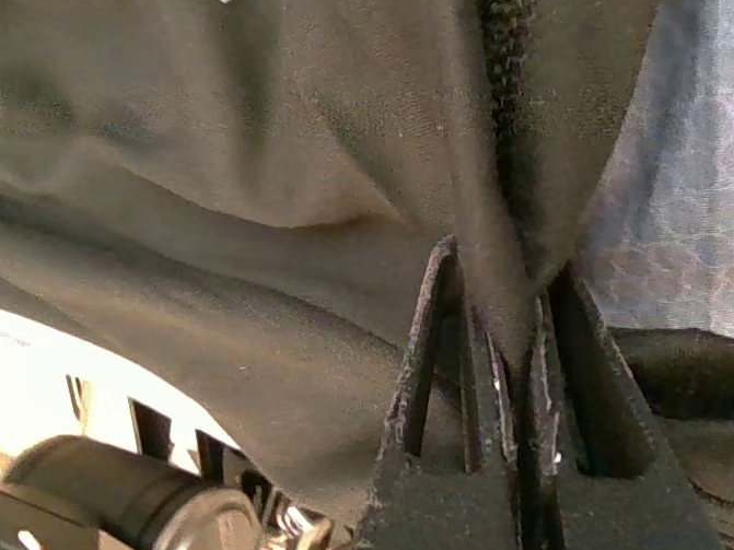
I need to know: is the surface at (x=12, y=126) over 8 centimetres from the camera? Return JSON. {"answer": true}
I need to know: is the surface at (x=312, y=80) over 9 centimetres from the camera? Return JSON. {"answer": true}
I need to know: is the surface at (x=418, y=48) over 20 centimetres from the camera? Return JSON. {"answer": false}
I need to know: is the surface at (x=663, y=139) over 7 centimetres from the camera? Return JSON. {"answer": true}
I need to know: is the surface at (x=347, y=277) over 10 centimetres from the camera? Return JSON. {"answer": true}
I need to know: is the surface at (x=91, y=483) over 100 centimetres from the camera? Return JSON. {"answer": false}
